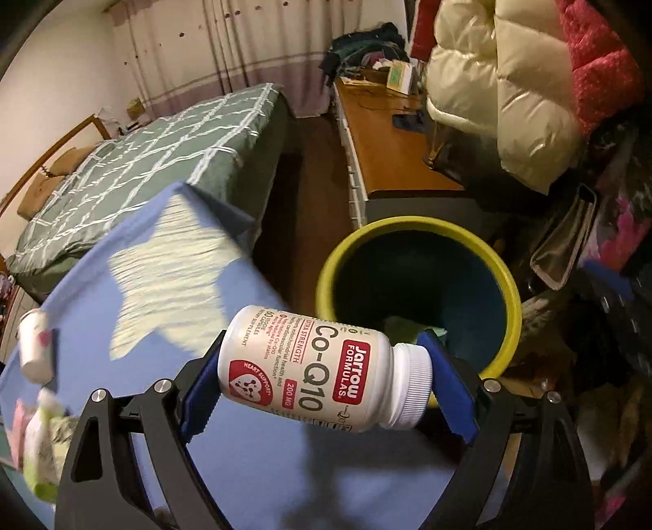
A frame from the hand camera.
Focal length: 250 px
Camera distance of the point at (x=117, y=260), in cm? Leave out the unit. 25.4
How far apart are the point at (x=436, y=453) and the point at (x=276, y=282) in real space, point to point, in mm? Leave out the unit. 1134
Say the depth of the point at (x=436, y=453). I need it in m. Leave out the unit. 0.123
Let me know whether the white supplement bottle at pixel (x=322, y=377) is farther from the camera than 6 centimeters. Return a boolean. true
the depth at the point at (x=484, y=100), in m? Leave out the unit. 0.228
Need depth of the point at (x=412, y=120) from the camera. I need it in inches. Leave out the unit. 31.2
